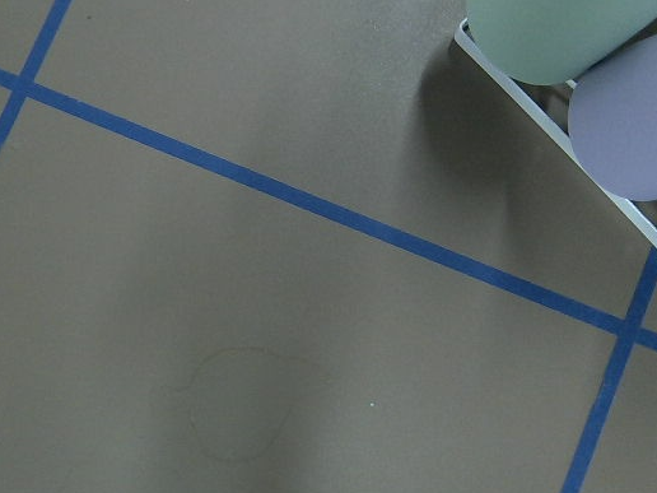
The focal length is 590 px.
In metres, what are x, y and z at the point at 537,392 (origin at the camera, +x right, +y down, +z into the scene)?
(0.122, 0.085, 0.353)

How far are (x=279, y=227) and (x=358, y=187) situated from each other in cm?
5.3

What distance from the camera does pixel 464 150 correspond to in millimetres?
359

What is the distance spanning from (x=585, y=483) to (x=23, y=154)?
15.24 inches

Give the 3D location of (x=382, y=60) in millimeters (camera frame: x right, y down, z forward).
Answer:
(33, -115, 360)

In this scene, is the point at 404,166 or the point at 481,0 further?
the point at 404,166

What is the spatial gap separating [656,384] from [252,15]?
32.7cm

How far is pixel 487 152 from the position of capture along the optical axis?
35.9 cm

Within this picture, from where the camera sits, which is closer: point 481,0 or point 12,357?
point 481,0

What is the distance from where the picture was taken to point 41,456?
0.344 meters

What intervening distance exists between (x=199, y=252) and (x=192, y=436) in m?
0.108

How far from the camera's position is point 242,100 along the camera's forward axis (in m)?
0.357

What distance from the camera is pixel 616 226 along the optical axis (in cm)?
35.8

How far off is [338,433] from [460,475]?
0.074m

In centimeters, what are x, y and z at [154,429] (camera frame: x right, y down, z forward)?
(-10.3, 10.8, 34.7)

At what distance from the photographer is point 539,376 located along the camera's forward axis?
1.159ft

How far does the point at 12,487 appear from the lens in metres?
0.343

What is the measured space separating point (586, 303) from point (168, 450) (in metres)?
0.261

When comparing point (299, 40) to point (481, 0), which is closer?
point (481, 0)

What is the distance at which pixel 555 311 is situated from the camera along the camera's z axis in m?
0.355

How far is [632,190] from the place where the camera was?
0.292 meters
